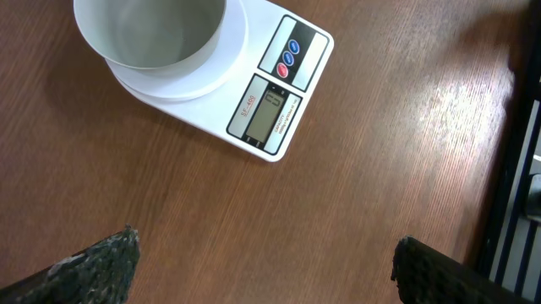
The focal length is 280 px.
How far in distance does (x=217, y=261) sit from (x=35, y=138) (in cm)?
22.9

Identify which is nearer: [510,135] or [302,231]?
[302,231]

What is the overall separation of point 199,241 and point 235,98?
0.482ft

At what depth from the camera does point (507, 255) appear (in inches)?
10.39

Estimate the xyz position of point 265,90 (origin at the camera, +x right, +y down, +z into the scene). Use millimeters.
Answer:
(-6, -63, 278)

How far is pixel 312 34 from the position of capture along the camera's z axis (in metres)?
0.290

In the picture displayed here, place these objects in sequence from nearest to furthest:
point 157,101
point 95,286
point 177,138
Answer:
point 95,286 → point 157,101 → point 177,138

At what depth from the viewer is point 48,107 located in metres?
0.288

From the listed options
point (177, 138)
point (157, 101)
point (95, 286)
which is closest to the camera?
point (95, 286)

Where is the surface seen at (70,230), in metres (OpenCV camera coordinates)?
(-0.200, 0.078, 0.271)

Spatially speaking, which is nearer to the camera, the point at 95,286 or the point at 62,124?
the point at 95,286

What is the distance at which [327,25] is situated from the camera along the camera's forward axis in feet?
1.025

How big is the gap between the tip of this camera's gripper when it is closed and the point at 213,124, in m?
0.191

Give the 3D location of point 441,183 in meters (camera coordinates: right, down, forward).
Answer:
(0.183, 0.033, 0.292)

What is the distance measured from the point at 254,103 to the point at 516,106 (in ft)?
0.968

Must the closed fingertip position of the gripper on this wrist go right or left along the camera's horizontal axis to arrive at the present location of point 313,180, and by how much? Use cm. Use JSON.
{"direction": "right", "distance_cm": 4.5}

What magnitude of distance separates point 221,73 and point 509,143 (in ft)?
1.044

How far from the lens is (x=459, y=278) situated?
68 mm

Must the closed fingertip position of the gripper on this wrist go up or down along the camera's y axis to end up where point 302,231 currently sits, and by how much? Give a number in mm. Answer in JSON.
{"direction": "down", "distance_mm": 47}

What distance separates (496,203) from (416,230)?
0.088 metres

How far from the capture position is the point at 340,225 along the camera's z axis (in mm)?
281

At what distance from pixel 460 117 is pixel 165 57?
31.7 centimetres

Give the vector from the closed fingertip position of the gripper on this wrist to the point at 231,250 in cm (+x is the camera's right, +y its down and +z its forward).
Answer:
(-3.9, 6.4, 17.9)

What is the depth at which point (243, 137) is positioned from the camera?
27.1cm

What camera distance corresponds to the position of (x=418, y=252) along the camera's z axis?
3.35 inches

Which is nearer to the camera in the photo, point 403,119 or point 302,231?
point 302,231

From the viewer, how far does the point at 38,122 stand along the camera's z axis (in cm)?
28.5
